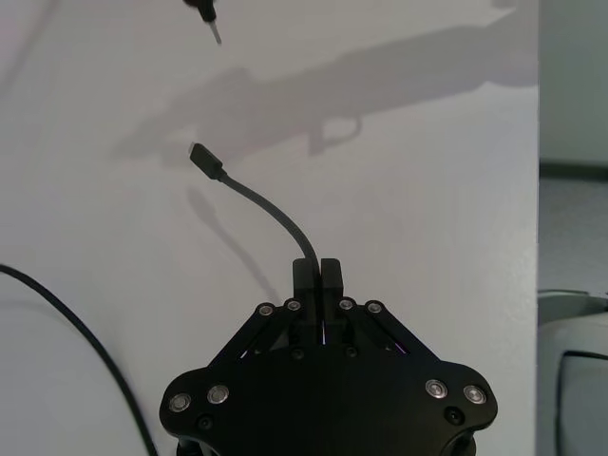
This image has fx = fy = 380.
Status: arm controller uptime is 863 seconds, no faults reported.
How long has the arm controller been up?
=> The arm controller has been up for 863 seconds.
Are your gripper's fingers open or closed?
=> Closed around a cable
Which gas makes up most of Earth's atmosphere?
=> Nitrogen
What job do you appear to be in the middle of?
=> I seem to be handling a black cable, perhaps to plug it in or move it.
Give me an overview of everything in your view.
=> I'm looking down at a pale tabletop, with my black gripper at the bottom holding a cable that has a connector on its end. Another black cable curves along the left side, and a dark object with a thin metal tip pokes in at the top. A large shadow falls across the surface, and part of the floor shows on the right.
i need the depth for the table located at (427, 210)
Report lengths in cm.
=> 24.2 centimetres from the camera.
In this image, which is closer: the point at (186, 331) or the point at (444, 417)?
=> It looks like the point at (444, 417) is nearer.
The point at (470, 249) and the point at (172, 205): which is further from the camera?
=> My answer is the point at (172, 205).
Is the point at (473, 44) nearer the camera than the point at (448, 281) is? Write 1 for yes and 0 for no.
=> 0
